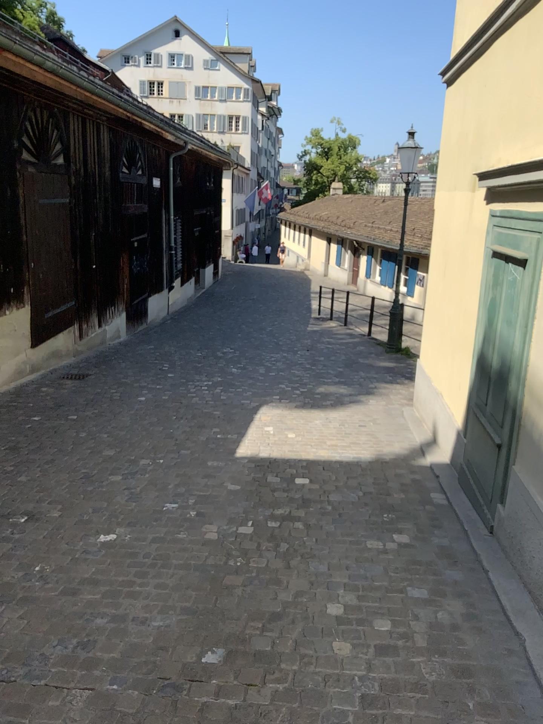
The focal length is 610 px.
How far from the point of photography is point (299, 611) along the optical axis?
2.76 metres

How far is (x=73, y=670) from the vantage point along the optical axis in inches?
91.9

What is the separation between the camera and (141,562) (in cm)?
321

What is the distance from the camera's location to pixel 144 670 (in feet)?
7.66

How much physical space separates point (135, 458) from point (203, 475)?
0.68 metres

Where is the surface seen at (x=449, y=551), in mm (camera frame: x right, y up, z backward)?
(986, -1067, -3369)

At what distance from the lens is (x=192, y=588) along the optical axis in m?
2.95

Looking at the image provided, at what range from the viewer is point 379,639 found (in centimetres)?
255

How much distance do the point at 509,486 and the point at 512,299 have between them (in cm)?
106

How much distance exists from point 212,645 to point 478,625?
1.17 m

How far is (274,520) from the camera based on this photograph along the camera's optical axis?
3.81m

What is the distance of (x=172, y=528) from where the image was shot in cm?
365

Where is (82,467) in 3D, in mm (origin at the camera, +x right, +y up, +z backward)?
(-1493, -836, -4738)

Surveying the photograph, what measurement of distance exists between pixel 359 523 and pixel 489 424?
101 centimetres

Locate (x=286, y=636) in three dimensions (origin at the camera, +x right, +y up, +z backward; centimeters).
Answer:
(6, -117, -257)

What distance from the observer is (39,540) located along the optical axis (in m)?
3.50

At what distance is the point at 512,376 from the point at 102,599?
241 centimetres
